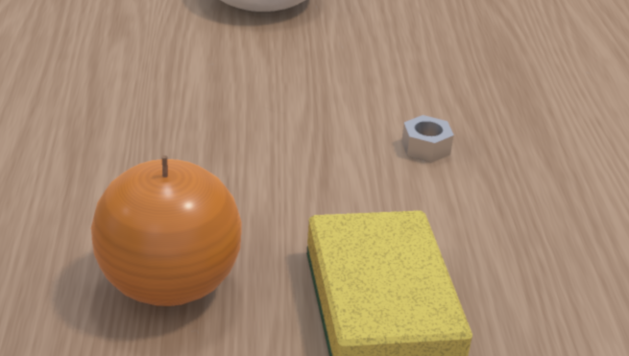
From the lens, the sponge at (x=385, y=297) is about 44.6 centimeters away.
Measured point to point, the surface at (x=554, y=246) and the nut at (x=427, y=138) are 9.6 centimeters apart.
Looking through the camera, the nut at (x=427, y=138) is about 57.4 centimeters away.
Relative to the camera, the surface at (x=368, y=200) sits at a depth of 54.6 centimeters.
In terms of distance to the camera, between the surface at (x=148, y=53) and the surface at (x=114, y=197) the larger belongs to the surface at (x=148, y=53).
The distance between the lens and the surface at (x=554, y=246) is 52.3 centimeters.
